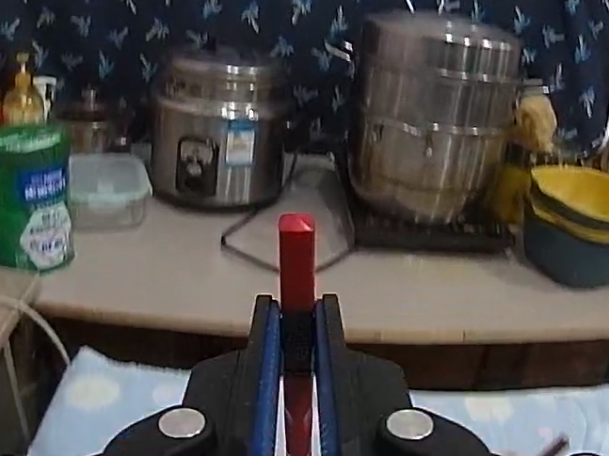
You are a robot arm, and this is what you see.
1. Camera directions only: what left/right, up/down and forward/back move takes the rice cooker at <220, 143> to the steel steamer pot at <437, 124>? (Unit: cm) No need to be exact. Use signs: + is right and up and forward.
(+34, +3, -8)
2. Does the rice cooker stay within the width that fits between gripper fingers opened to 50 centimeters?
yes
